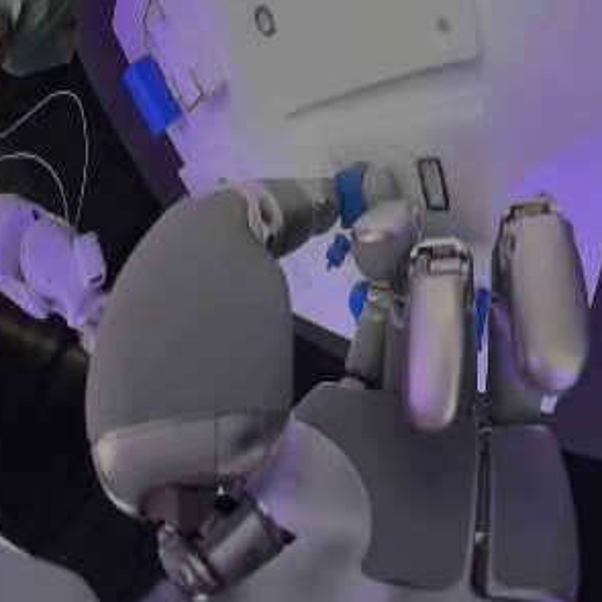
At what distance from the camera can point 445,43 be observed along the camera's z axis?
62 mm

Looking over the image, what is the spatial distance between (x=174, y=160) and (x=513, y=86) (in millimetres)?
380

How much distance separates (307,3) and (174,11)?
10.3 cm

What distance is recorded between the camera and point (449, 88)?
0.075m

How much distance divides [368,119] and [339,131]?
1.9cm

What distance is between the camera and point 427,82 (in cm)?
7.9

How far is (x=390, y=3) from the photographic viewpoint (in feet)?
0.207

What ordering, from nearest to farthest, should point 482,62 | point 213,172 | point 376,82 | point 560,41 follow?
point 560,41
point 482,62
point 376,82
point 213,172

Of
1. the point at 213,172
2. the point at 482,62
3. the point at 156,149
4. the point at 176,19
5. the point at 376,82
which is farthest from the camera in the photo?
the point at 156,149

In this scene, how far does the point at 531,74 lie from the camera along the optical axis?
0.173ft

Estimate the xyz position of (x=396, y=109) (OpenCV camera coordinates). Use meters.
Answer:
(0.038, -0.061, 0.094)

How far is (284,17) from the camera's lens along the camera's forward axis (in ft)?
0.298

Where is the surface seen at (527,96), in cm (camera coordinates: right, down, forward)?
(7.4, -5.0, 5.8)

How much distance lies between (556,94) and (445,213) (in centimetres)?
6.2

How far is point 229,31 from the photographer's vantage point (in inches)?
4.82

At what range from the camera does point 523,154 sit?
71mm

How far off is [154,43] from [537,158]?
0.245 meters

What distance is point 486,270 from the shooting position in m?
0.120

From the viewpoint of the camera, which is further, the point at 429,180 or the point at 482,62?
the point at 429,180

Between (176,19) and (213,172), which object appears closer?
(176,19)

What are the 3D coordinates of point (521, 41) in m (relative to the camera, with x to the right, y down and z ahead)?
(0.067, -0.059, 0.049)

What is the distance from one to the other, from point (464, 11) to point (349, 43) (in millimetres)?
45

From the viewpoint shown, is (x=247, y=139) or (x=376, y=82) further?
(x=247, y=139)
